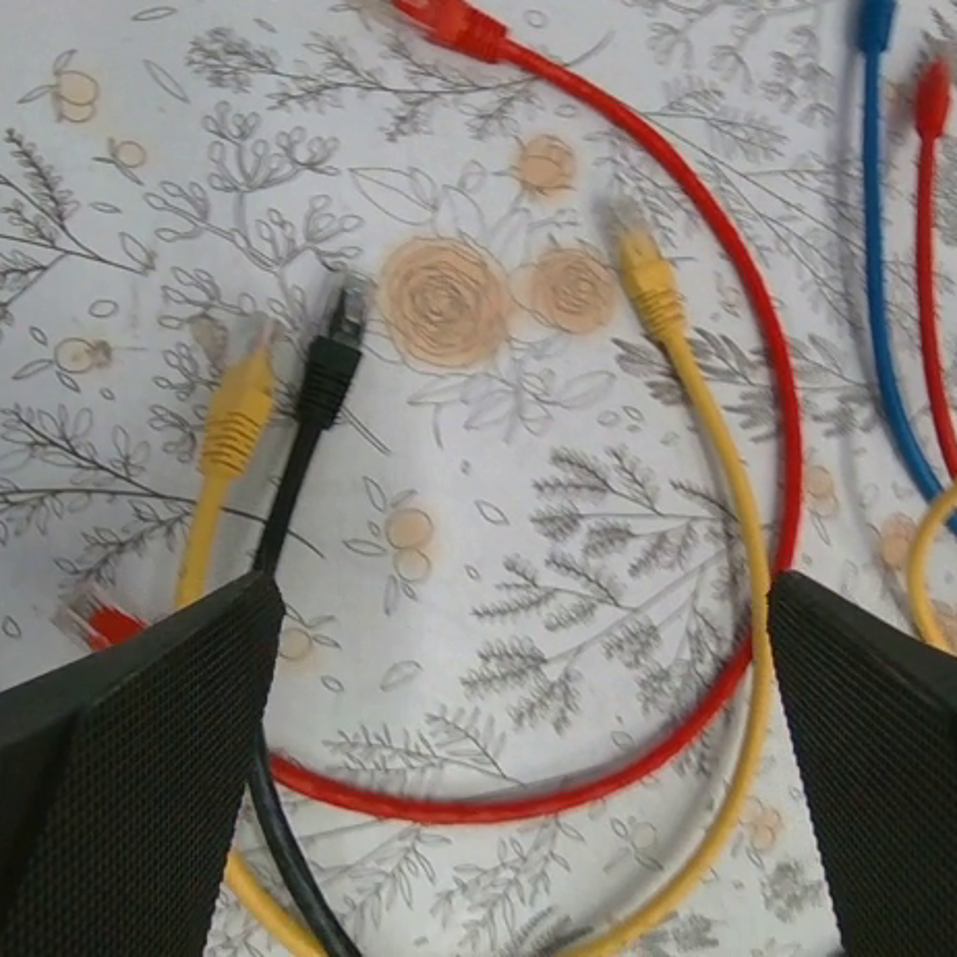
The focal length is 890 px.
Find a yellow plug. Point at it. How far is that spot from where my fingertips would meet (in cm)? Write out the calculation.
Where the fingertips would meet: pixel (527, 582), depth ≈ 14.9 cm
Yellow plug: pixel (649, 278), depth ≈ 27.1 cm
Forward = object depth − fingertip depth = 27.1 − 14.9 = 12.2 cm
Right of the fingertips ≈ 3.5 cm
Down from the fingertips ≈ -7.7 cm
Distance = √(forward² + right² + down²) = √(12.2² + 3.5² + (-7.7)²) = 14.8 cm
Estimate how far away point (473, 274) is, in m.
0.260
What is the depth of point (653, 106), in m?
0.289
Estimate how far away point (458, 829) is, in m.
0.240
